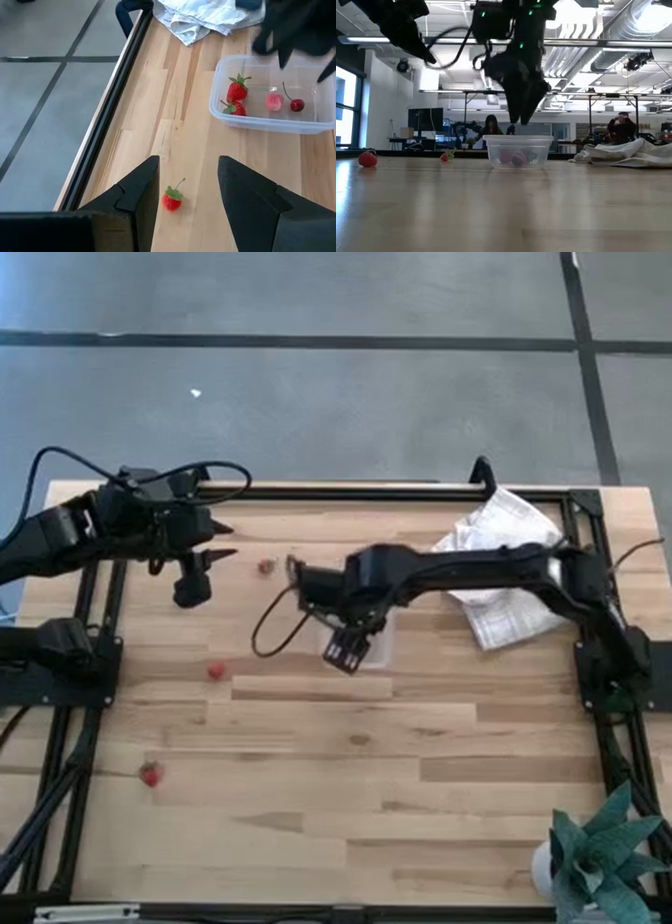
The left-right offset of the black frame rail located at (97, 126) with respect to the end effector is 15 cm left.
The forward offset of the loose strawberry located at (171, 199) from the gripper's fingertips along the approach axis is 17 cm.
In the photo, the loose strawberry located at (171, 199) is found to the left of the gripper.
